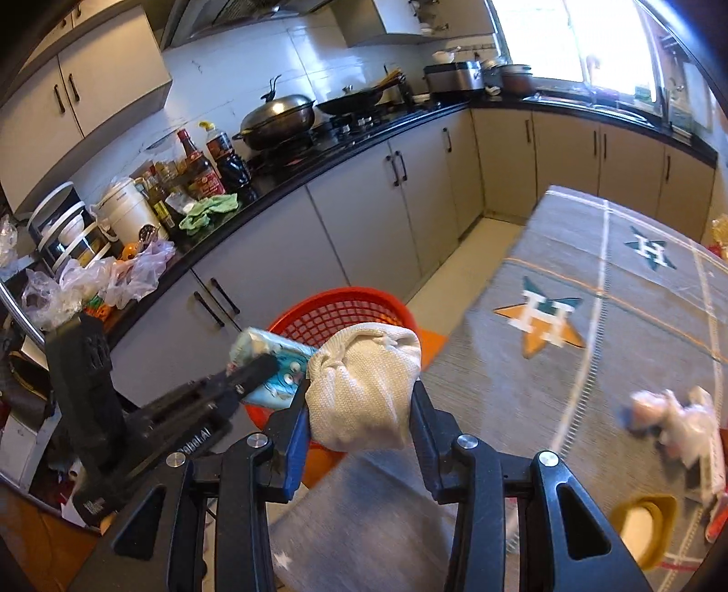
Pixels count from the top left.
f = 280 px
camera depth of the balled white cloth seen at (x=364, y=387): 10.3 cm
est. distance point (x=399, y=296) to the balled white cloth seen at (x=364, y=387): 118.3 cm
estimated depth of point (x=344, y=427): 9.9 cm
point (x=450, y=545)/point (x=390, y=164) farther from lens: Point (x=390, y=164)
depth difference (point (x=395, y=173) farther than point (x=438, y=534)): 81.2 cm
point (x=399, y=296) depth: 126.7 cm
